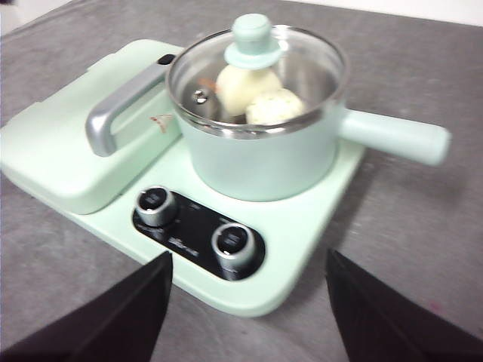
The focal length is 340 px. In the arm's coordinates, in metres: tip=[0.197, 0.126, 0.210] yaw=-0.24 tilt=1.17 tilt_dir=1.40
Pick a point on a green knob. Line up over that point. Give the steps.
Green knob: at (251, 37)
Spot straight below the gripper: below the image
Gap right in the image ≈ 0.001 m
Gap up in the image ≈ 0.201 m
Image right, in the arm's axes = (cos(yaw), sin(yaw)) = (cos(-0.24), sin(-0.24)) = (0.971, -0.238)
Image up, in the arm's axes = (-sin(yaw), cos(yaw)) = (0.238, 0.971)
Move = gap right × image right + gap up × image up = 0.001 × (0.971, -0.238) + 0.201 × (0.238, 0.971) = (0.049, 0.195) m
Goal = tip + move = (0.197, 0.126) + (0.049, 0.195) = (0.246, 0.321) m
Distance to move = √(0.049² + 0.195²) = 0.201 m
Lined up before the move (within 0.02 m)? 0.201 ≥ 0.02, so no
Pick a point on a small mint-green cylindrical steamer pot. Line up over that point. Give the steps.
Small mint-green cylindrical steamer pot: at (260, 162)
Spot straight below the gripper: below the image
Gap right in the image ≈ -0.002 m
Gap up in the image ≈ 0.138 m
Image right, in the arm's axes = (cos(yaw), sin(yaw)) = (cos(-0.24), sin(-0.24)) = (0.971, -0.238)
Image up, in the arm's axes = (-sin(yaw), cos(yaw)) = (0.238, 0.971)
Move = gap right × image right + gap up × image up = -0.002 × (0.971, -0.238) + 0.138 × (0.238, 0.971) = (0.031, 0.134) m
Goal = tip + move = (0.197, 0.126) + (0.031, 0.134) = (0.228, 0.260) m
Distance to move = √(0.031² + 0.134²) = 0.138 m
Lined up before the move (within 0.02 m)? 0.138 ≥ 0.02, so no
